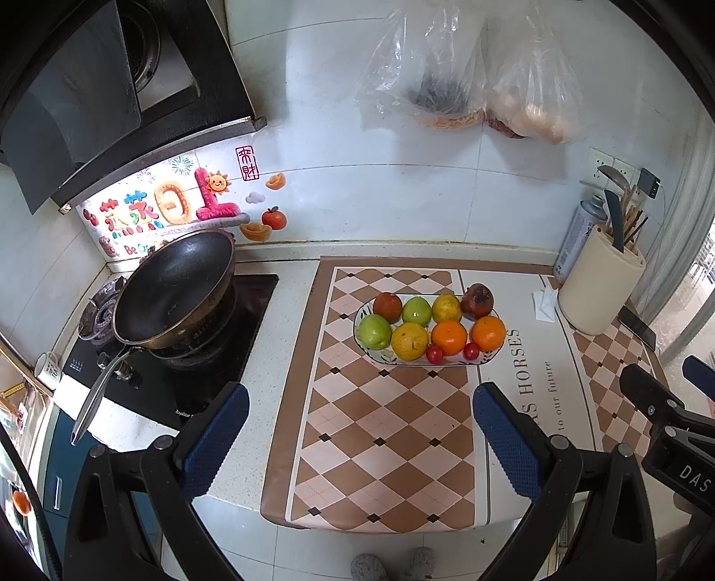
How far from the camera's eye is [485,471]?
1.056 feet

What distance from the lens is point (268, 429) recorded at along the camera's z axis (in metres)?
0.392

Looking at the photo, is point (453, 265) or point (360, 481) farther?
point (453, 265)

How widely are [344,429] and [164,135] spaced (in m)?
0.615

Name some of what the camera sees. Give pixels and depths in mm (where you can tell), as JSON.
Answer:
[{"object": "black wok", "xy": [177, 288], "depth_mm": 530}, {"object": "cream utensil holder", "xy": [599, 291]}, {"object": "dark red fruit", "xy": [477, 301], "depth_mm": 451}, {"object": "spray can", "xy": [578, 235], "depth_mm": 461}, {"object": "oval patterned plate", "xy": [491, 356], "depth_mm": 424}]

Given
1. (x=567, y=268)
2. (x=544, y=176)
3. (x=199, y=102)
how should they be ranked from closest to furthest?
1. (x=199, y=102)
2. (x=544, y=176)
3. (x=567, y=268)

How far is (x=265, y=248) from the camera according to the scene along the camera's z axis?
0.656 m

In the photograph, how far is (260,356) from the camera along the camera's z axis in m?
0.489

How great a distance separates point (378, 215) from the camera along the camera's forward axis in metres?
0.580

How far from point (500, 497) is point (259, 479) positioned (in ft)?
1.193

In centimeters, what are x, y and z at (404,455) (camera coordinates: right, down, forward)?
(6.6, 22.5, 35.7)

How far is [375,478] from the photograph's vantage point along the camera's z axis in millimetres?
336

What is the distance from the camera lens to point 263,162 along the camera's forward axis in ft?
1.616

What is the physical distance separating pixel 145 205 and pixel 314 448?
75.0cm

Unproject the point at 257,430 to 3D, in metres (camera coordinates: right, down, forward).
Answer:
(-0.166, 0.207, 0.391)

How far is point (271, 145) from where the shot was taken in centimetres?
46.1

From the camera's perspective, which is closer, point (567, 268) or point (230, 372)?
point (230, 372)

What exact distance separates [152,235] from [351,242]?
0.615 meters
